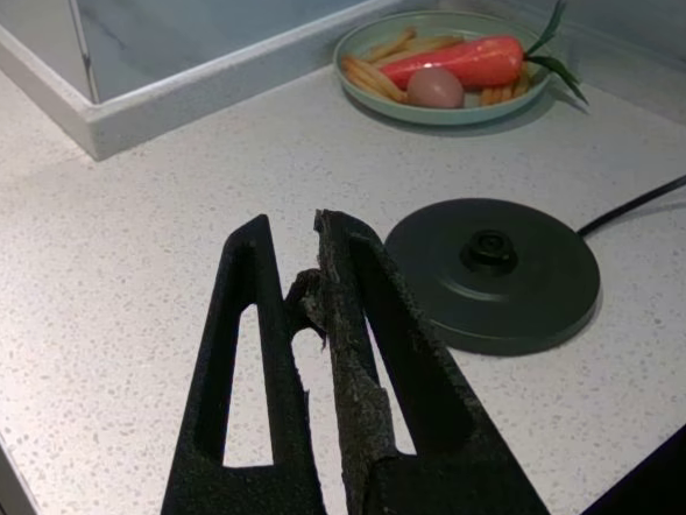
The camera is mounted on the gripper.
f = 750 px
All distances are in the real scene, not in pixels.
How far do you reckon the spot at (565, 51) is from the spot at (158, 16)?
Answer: Approximately 36.9 centimetres.
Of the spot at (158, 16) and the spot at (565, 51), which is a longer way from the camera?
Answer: The spot at (565, 51).
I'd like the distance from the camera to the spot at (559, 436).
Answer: Approximately 43.2 centimetres.
